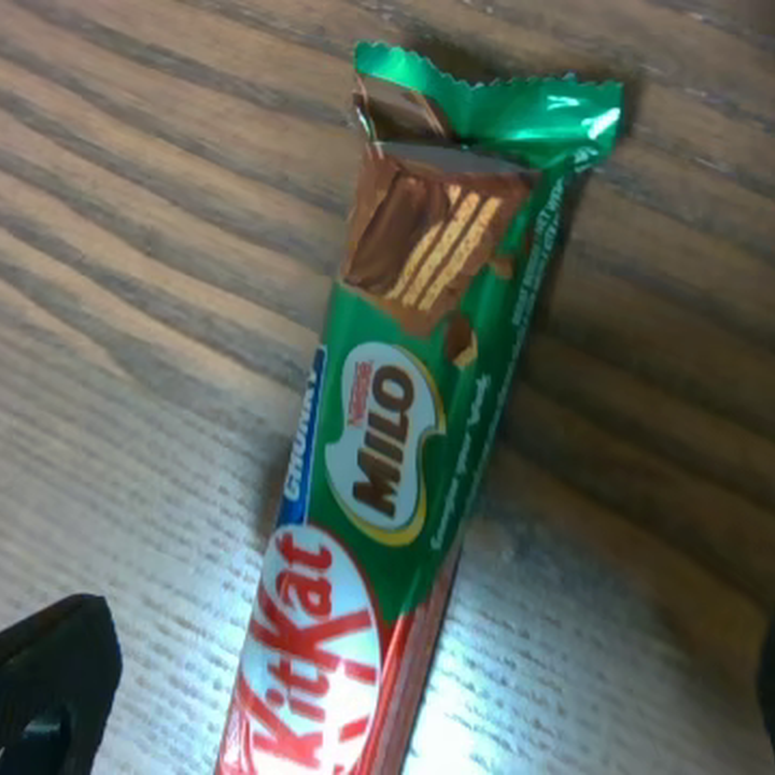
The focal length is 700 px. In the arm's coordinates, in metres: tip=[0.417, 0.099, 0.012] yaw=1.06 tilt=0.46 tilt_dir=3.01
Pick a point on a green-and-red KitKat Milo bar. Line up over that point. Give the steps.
Green-and-red KitKat Milo bar: at (414, 431)
Where the gripper would land: (432, 621)
Offset right in the picture ~ -0.003 m
Offset up in the picture ~ 0.028 m
Picture right, in the arm's axes = (cos(yaw), sin(yaw)) = (cos(1.06), sin(1.06)) = (0.489, 0.872)
Picture up, in the arm's axes = (-sin(yaw), cos(yaw)) = (-0.872, 0.489)
Move = offset right * picture right + offset up * picture up = -0.003 * (0.489, 0.872) + 0.028 * (-0.872, 0.489) = (-0.026, 0.011) m
Goal = tip + move = (0.417, 0.099) + (-0.026, 0.011) = (0.391, 0.110) m
Distance to move = sqrt((-0.026)**2 + 0.011**2) = 0.028 m
Lined up already (within 0.02 m)? 0.028 >= 0.02, so no
